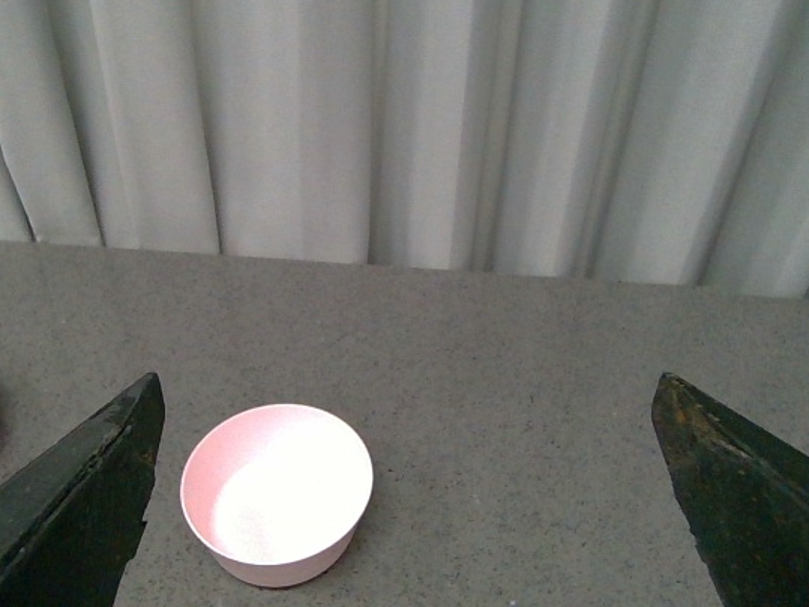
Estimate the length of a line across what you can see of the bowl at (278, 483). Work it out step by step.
Real span ≈ 12.3 cm
Edges: (232, 573), (314, 407)
Span in pixels = √((314 - 232)² + (573 - 407)²) = 185 px
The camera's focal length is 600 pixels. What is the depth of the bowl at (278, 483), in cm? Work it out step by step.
Distance = focal length · real span / span in pixels = 600 · 12.3 / 185 = 39.9 cm
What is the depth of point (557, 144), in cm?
62.0
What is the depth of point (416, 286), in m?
0.653
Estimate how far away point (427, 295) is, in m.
0.639
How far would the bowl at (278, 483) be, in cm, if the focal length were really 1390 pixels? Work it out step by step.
Distance = focal length · real span / span in pixels = 1390 · 12.3 / 185 = 92.4 cm
